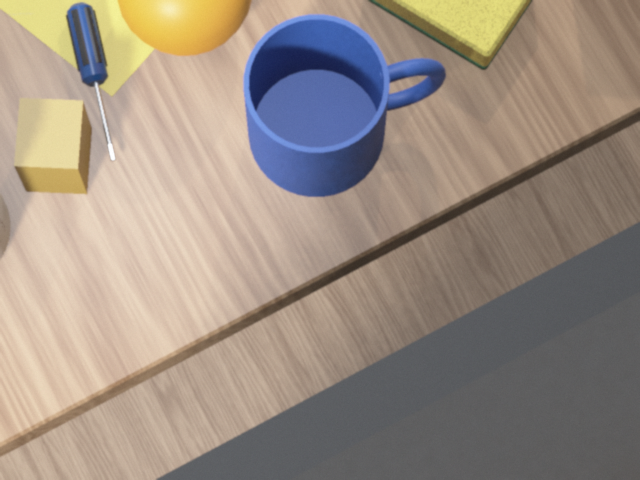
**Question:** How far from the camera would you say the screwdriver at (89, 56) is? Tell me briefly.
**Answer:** It's about 1.28 m away.

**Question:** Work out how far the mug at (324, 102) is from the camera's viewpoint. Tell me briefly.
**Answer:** The depth is 1.29 m.

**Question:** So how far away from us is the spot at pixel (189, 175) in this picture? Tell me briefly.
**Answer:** Looks like 1.28 m.

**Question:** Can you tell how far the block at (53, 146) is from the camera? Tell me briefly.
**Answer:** It's roughly 1.23 m from the lens.

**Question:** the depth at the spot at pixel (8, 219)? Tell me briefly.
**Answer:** Estimated at 1.26 m.

